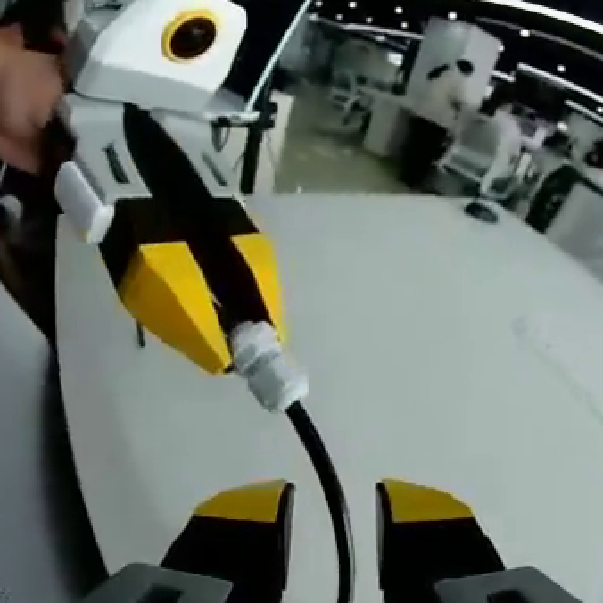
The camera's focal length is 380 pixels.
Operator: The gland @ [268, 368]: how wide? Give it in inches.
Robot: Approximately 0.6 in.
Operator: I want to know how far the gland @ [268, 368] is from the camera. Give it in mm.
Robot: It's 114 mm away.
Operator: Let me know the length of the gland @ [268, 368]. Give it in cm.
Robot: Looks like 3.0 cm.
